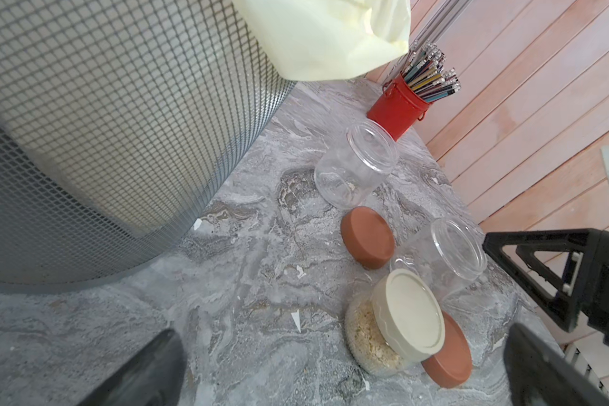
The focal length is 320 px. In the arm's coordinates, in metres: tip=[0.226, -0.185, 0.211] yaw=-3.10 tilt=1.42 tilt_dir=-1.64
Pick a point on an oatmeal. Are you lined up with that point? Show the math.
Oatmeal: at (364, 339)
Where the gripper would land if it went straight down: below the picture
Offset right in the picture ~ 0.140 m
Offset up in the picture ~ 0.101 m
Picture right, in the arm's axes = (cos(yaw), sin(yaw)) = (cos(-3.10), sin(-3.10)) = (-0.999, -0.042)
Picture up, in the arm's axes = (-sin(yaw), cos(yaw)) = (0.042, -0.999)
Move = offset right * picture right + offset up * picture up = 0.140 * (-0.999, -0.042) + 0.101 * (0.042, -0.999) = (-0.136, -0.107) m
New position = tip + move = (0.226, -0.185) + (-0.136, -0.107) = (0.090, -0.292) m
Distance to move = sqrt((-0.136)**2 + (-0.107)**2) = 0.173 m
Lined up (within 0.02 m)? 0.173 >= 0.02, so no
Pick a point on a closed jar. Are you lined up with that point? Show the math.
Closed jar: at (391, 326)
Where the gripper would land if it went straight down: below the picture
Offset right in the picture ~ 0.141 m
Offset up in the picture ~ 0.097 m
Picture right, in the arm's axes = (cos(yaw), sin(yaw)) = (cos(-3.10), sin(-3.10)) = (-0.999, -0.042)
Picture up, in the arm's axes = (-sin(yaw), cos(yaw)) = (0.042, -0.999)
Move = offset right * picture right + offset up * picture up = 0.141 * (-0.999, -0.042) + 0.097 * (0.042, -0.999) = (-0.137, -0.103) m
New position = tip + move = (0.226, -0.185) + (-0.137, -0.103) = (0.089, -0.288) m
Distance to move = sqrt((-0.137)**2 + (-0.103)**2) = 0.171 m
Lined up (within 0.02 m)? 0.171 >= 0.02, so no
